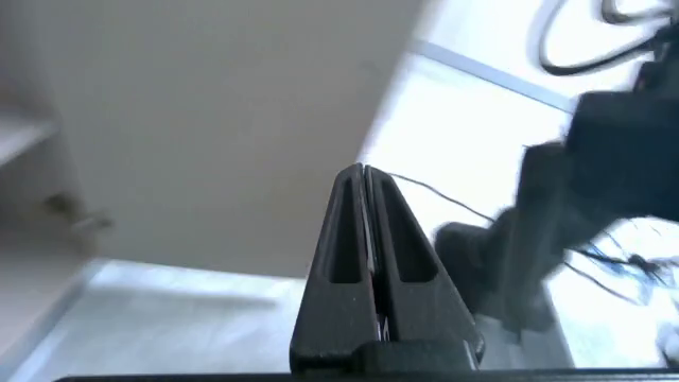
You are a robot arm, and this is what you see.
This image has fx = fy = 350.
The surface at (68,248) appears at a camera distance of 61cm.
